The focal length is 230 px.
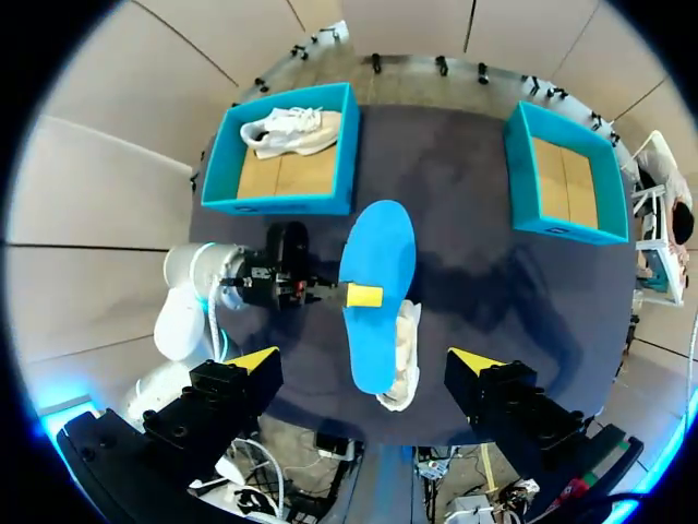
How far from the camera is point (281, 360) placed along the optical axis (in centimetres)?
58.3

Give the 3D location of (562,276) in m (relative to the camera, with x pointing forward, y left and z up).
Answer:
(0.457, -0.543, -0.022)

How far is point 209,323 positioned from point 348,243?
0.239 metres

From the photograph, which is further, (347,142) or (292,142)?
(292,142)

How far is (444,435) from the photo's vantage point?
20.12 inches

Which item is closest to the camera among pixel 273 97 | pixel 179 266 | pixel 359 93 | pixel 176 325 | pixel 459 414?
pixel 176 325

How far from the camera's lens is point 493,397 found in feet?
0.202

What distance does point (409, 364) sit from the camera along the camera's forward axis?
418 millimetres

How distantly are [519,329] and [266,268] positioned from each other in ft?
1.925

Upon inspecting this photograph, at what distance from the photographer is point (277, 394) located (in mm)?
589

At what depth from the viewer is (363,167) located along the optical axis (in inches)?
21.22

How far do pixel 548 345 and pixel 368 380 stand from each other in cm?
54.3

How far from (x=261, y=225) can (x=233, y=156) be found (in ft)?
0.772

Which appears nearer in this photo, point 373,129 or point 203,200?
point 203,200

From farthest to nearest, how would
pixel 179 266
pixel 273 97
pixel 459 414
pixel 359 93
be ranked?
pixel 359 93 > pixel 459 414 > pixel 273 97 > pixel 179 266

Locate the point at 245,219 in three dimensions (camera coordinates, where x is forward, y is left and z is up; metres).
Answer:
(0.596, 0.346, 0.142)

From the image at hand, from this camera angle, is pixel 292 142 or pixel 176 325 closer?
pixel 176 325

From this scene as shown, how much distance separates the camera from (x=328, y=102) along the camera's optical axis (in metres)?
0.456

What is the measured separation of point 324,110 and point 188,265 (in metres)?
0.483

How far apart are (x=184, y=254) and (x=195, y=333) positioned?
0.129 meters

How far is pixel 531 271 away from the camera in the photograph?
0.476 m

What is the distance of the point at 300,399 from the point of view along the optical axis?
57.8cm

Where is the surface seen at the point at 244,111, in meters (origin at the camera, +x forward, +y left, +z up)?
(0.467, 0.335, 0.438)
